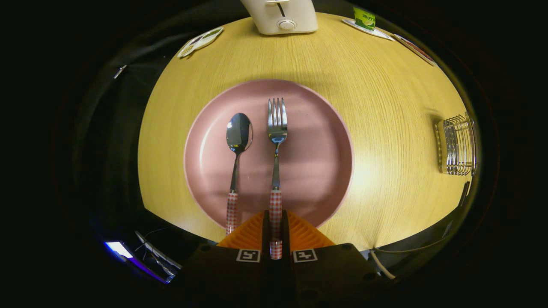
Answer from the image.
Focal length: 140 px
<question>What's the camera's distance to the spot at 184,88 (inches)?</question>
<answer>8.6 in</answer>
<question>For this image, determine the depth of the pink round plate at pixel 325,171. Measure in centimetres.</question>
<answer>14.4 cm</answer>
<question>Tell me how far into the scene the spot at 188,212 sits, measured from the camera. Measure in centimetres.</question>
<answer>20.2 cm</answer>
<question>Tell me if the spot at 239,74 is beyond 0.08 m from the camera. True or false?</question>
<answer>true</answer>
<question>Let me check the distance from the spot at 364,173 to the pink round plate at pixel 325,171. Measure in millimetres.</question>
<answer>48 mm</answer>
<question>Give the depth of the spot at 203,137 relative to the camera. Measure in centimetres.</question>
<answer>18.0 cm</answer>
